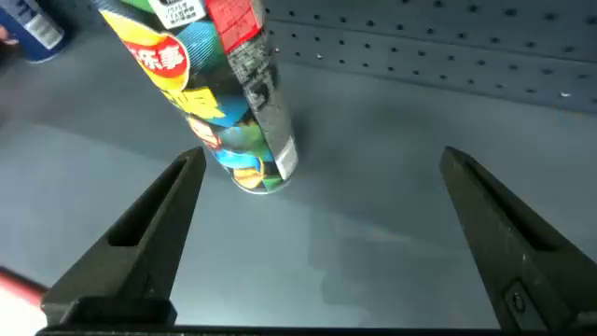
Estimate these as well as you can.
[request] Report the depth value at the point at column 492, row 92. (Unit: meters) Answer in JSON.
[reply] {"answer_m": 0.294}
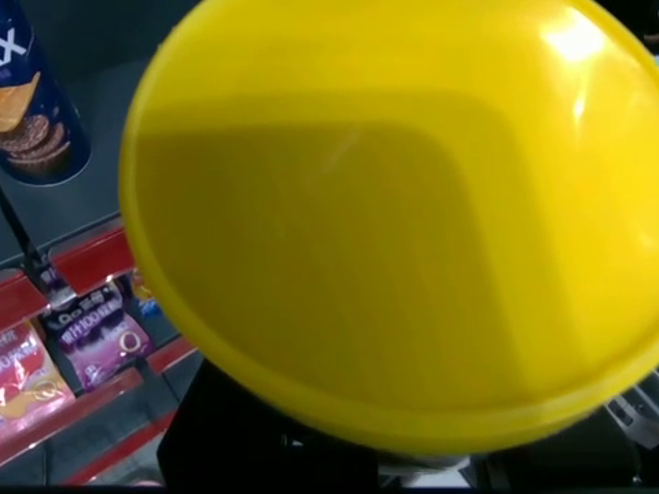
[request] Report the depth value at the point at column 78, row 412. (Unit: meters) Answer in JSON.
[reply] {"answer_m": 0.671}
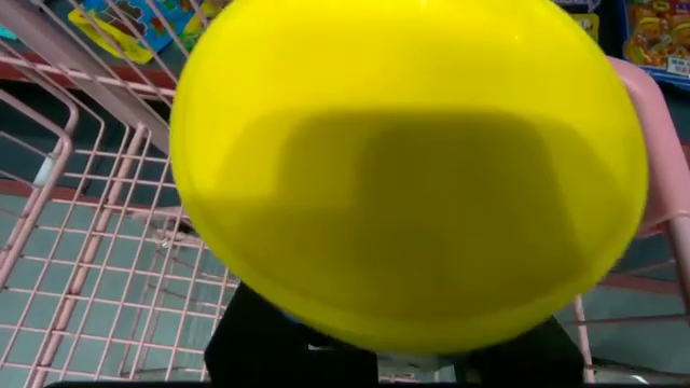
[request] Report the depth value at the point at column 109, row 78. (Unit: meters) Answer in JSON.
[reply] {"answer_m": 0.266}
